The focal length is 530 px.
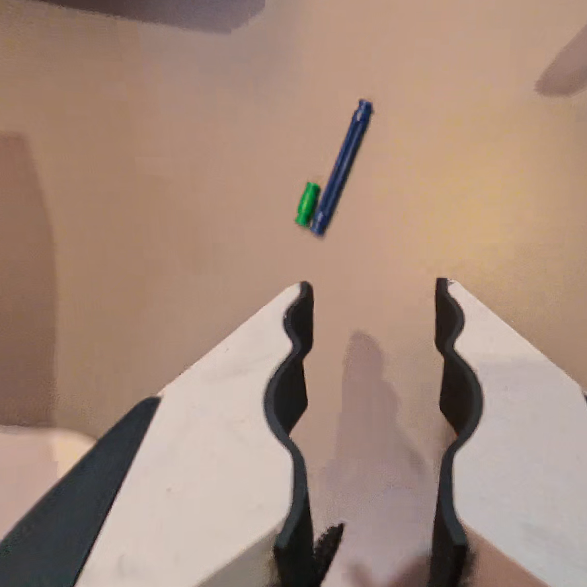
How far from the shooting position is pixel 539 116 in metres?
0.195

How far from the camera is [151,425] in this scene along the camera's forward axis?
9.0 cm

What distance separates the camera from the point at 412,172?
21.1cm

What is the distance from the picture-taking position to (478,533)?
6.3cm

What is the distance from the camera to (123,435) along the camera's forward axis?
0.089 meters

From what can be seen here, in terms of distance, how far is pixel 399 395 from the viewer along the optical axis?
0.207m

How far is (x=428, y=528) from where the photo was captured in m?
0.199
